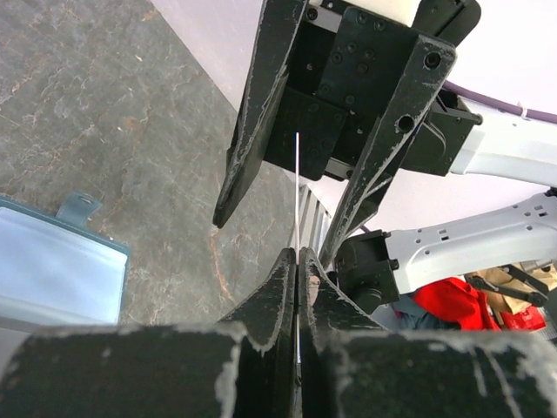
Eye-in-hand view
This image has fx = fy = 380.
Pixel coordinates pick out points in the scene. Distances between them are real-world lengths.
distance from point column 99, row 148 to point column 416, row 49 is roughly 304 millimetres
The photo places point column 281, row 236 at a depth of 579 millimetres.
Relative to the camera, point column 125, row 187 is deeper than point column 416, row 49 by 195 millimetres.
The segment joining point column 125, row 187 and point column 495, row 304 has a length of 758 millimetres.
